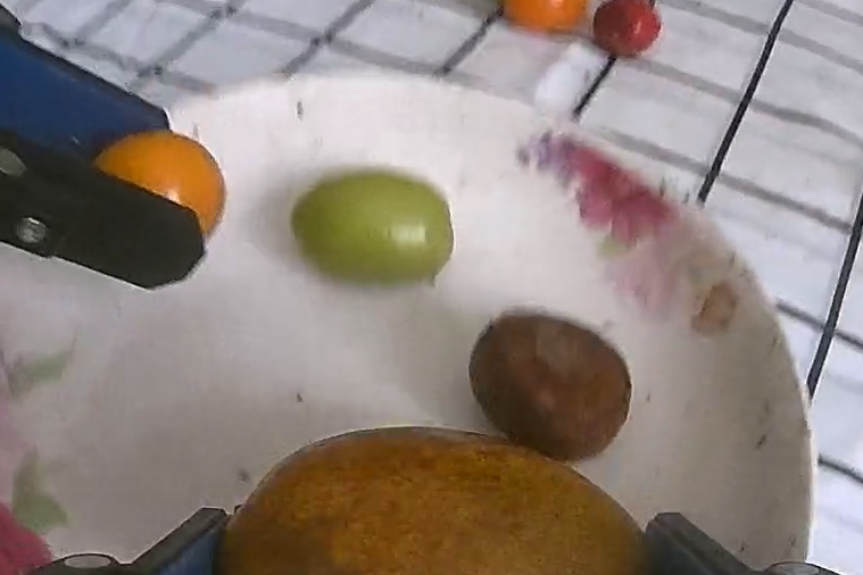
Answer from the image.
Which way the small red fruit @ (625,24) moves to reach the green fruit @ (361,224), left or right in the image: left.
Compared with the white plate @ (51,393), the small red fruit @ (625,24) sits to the right in the photo.
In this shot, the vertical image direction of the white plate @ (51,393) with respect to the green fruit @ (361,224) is down.
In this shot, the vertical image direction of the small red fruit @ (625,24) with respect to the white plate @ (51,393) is up.
